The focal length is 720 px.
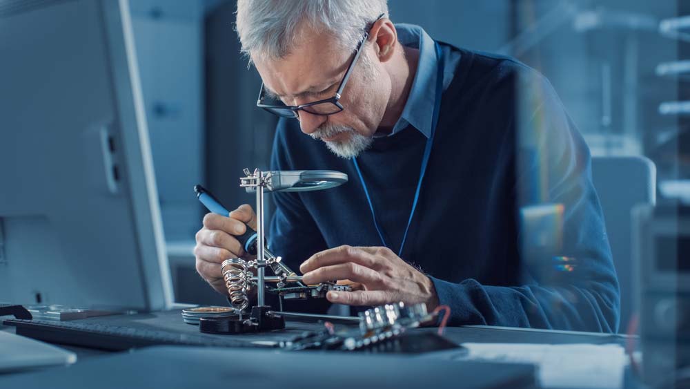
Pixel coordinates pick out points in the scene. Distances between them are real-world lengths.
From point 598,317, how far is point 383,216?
0.51 m

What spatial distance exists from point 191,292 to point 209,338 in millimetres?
2067

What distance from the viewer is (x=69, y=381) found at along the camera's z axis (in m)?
0.56

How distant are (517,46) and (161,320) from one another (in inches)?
111

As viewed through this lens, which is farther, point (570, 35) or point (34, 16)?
point (570, 35)

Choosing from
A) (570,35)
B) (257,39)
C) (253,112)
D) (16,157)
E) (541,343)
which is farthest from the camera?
(253,112)

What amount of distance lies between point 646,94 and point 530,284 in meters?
2.01

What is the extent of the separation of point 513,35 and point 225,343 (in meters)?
3.00

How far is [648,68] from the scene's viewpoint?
3025 mm

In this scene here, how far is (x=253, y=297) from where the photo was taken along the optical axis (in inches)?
43.3

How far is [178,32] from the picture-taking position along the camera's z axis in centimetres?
434

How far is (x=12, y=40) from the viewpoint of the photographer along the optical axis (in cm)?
100

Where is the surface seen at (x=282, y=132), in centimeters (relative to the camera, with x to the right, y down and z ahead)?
(-15, -15, 173)

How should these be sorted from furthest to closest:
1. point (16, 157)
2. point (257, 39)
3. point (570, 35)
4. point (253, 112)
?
1. point (253, 112)
2. point (570, 35)
3. point (257, 39)
4. point (16, 157)

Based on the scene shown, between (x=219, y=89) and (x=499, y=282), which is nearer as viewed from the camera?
(x=499, y=282)

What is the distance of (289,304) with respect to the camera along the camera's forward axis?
4.63 feet

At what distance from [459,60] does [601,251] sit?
1.79ft

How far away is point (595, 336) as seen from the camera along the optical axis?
0.91 metres

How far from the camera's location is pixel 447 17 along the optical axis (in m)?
3.53

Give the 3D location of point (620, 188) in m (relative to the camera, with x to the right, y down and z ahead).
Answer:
(0.62, -0.01, 1.63)

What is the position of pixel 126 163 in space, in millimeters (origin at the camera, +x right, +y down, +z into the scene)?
(-282, -40, 932)

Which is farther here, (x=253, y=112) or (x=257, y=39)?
(x=253, y=112)

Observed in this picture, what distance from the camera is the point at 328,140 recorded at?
1459 millimetres
